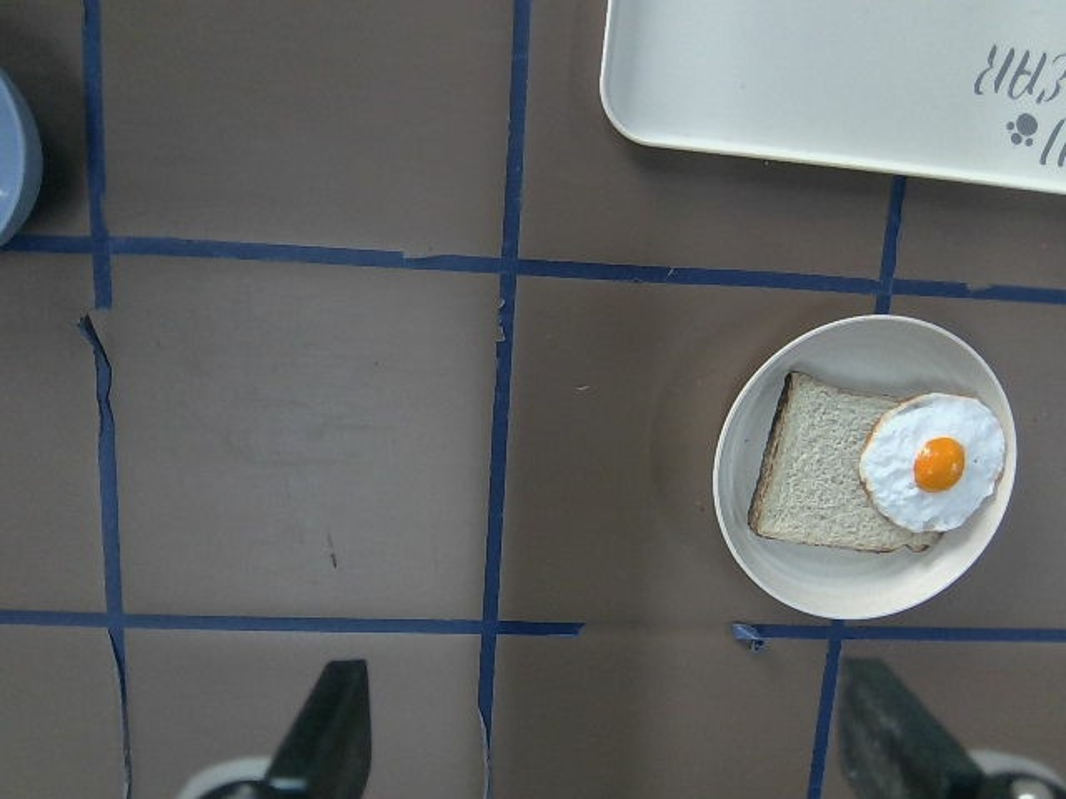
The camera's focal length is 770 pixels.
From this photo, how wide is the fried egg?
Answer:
Something like 3.6 in.
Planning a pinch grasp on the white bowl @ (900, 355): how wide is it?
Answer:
7.8 in or so.
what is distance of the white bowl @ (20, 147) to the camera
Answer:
About 16.4 in.
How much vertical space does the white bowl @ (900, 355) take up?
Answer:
Its top is 1.0 in up.
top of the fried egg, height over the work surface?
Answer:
It reaches 1.4 in.
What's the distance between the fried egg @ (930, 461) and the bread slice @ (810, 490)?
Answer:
Roughly 2.9 in.
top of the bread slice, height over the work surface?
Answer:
It reaches 0.9 in.
